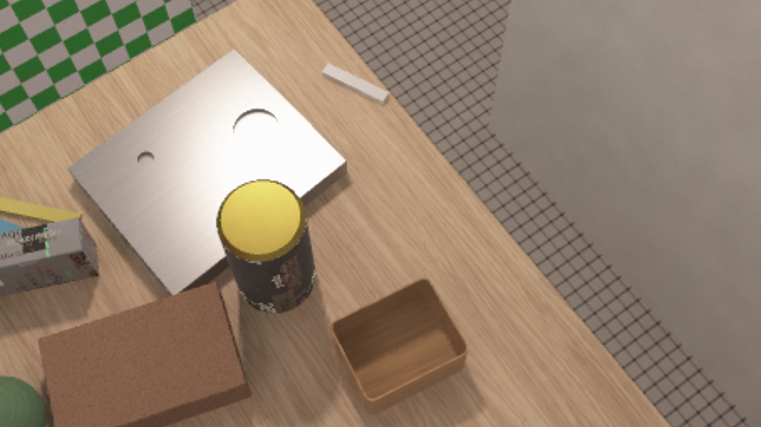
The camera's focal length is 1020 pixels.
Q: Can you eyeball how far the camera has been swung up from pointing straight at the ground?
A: 24°.
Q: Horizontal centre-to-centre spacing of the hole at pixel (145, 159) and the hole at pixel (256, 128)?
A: 9.9 cm.
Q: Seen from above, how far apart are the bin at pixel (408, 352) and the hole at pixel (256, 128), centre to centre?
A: 22.9 cm.
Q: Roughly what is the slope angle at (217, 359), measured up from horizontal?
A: 0°.
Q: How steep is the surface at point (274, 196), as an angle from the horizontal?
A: 0°.
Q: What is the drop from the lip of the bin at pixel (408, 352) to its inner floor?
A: 4.1 cm.
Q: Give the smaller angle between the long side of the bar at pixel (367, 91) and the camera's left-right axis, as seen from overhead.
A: 30°.
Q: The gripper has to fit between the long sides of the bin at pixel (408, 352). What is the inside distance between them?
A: 6.6 cm.
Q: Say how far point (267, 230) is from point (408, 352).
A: 16.7 cm.
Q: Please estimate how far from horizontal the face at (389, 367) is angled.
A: 0°.
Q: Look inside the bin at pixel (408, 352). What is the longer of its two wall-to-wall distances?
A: 8.4 cm.
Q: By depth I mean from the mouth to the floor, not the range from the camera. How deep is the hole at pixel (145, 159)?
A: 0.5 cm.
